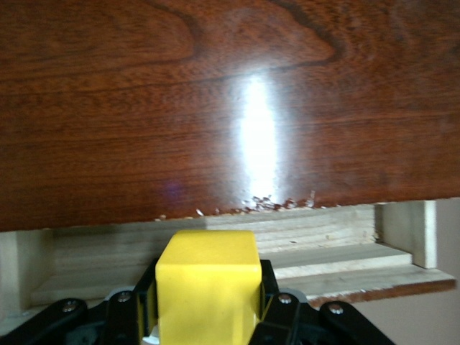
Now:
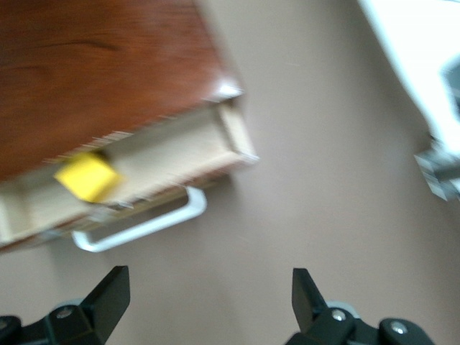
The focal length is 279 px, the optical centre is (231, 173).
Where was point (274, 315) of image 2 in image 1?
out of view
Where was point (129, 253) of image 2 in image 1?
hidden
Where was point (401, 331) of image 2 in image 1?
on the gripper
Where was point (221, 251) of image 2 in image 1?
hidden
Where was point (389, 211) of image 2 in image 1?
out of view
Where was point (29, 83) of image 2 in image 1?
[170, 44]
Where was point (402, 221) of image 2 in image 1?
out of view
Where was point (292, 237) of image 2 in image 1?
hidden
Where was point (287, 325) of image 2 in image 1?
out of view
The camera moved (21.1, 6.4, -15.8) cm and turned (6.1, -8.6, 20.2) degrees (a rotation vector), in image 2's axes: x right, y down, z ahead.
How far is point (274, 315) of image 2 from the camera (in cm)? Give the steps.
Match in image 1: out of view, so can't triangulate
Estimated depth ~ 48.8 cm
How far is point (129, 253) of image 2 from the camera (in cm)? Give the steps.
Match in image 1: hidden, so can't triangulate
Estimated depth ~ 50.4 cm
